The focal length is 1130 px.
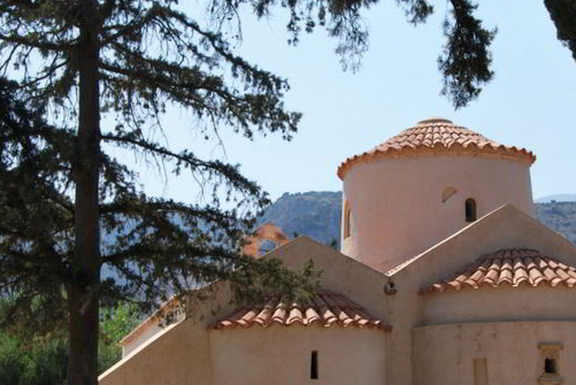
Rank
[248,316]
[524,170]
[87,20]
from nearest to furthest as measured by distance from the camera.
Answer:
[87,20]
[248,316]
[524,170]

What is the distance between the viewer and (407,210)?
26263 mm

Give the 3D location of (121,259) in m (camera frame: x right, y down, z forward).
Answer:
(-2.42, 0.97, 16.54)

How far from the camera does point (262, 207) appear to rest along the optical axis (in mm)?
16880

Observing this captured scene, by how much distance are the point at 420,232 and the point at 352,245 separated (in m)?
2.11

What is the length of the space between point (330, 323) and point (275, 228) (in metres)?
8.72

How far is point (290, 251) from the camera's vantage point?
22.4m

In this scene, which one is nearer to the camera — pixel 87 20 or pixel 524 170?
pixel 87 20

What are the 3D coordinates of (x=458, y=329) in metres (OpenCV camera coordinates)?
(3.34, 2.69, 22.07)

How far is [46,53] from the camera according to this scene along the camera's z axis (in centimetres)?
1655

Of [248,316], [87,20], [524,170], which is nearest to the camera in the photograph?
[87,20]

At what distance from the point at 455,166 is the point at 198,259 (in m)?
11.2

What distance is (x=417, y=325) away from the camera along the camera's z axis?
22965 millimetres

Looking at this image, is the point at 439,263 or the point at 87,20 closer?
the point at 87,20

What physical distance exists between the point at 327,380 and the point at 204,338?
2.55 m

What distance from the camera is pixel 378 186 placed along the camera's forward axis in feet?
88.2

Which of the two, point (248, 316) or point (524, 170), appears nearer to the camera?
point (248, 316)

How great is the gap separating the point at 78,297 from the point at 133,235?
1245mm

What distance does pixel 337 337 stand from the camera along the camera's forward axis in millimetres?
21286

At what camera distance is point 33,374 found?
1333 inches

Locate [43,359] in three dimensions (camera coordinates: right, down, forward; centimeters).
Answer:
(-731, 499, 3397)

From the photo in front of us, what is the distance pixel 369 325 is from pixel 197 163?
21.1ft

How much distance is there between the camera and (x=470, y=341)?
2190 cm
